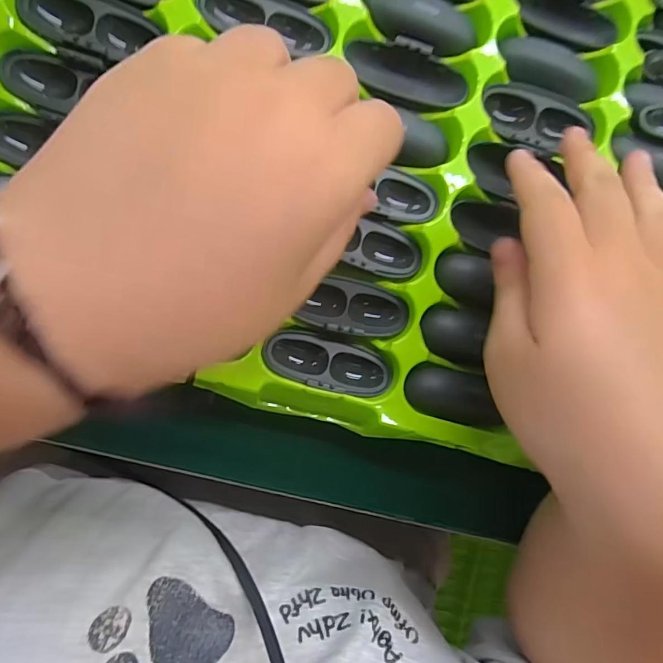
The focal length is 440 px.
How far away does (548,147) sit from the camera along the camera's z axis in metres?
0.236

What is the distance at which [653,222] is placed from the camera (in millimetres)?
191

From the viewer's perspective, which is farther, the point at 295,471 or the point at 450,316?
the point at 295,471

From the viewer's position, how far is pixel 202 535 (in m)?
0.228

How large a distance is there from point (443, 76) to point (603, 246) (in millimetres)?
130

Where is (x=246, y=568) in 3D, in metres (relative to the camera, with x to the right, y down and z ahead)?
(-0.043, 0.120, 0.221)

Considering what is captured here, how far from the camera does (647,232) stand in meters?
0.188

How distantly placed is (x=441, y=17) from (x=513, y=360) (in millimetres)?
181

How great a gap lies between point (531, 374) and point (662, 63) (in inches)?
8.56

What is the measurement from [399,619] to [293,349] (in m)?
0.153

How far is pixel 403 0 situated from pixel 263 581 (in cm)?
30.1

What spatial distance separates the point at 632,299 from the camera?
0.165m

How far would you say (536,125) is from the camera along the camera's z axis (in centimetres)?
24.6

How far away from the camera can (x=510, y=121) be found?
0.242 meters

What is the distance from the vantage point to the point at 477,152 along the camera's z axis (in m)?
0.243

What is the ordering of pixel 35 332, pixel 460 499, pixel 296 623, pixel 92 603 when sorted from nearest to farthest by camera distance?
pixel 35 332 < pixel 92 603 < pixel 296 623 < pixel 460 499

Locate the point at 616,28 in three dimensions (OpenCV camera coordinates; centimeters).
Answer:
(16.0, -17.0, 24.7)

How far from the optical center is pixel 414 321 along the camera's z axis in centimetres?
22.8

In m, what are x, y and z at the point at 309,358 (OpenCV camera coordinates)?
(-0.011, 0.014, 0.227)

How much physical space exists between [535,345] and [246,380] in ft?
0.423

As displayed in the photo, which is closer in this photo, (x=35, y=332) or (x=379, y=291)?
(x=35, y=332)

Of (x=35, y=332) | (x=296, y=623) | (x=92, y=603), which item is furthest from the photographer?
(x=296, y=623)
